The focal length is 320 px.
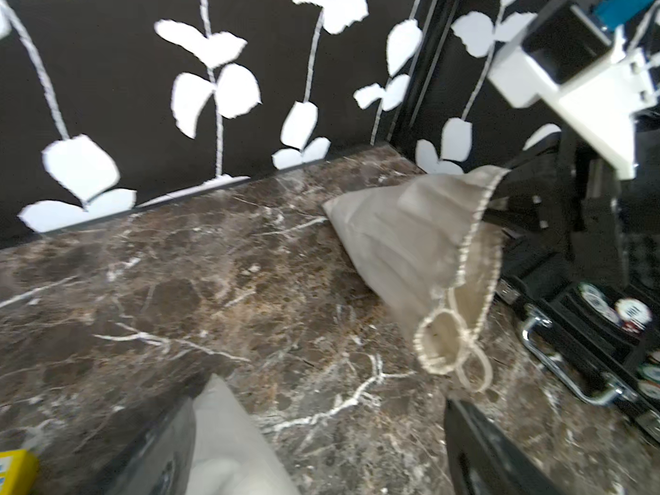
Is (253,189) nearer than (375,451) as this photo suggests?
No

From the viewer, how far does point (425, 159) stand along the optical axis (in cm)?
80.4

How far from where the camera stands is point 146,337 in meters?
0.35

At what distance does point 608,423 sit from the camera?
0.41 metres

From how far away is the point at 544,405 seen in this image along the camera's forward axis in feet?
1.32

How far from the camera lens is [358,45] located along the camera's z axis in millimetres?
584

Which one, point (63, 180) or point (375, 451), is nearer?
point (375, 451)

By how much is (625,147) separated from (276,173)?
0.54 metres

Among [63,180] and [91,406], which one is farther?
[63,180]

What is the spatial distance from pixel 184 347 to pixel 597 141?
0.39m

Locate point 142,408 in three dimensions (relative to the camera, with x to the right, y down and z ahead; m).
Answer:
(-0.183, 0.146, 0.310)

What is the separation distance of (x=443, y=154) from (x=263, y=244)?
1.659 feet

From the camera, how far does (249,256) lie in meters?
0.46

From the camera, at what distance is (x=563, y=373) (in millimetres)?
428

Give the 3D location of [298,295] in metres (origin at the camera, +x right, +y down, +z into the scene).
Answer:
(-0.044, 0.059, 0.434)

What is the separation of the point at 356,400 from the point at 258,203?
32.9cm

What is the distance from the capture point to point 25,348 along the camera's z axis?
12.65 inches
